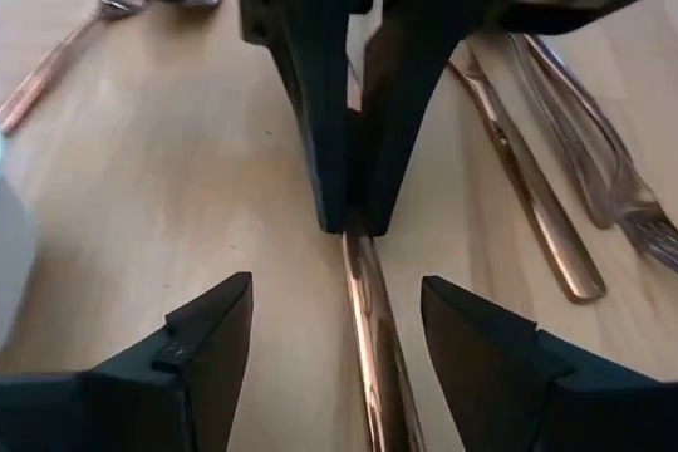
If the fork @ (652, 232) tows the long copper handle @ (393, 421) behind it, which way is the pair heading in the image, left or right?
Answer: right
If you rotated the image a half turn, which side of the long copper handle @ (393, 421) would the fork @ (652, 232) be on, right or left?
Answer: left
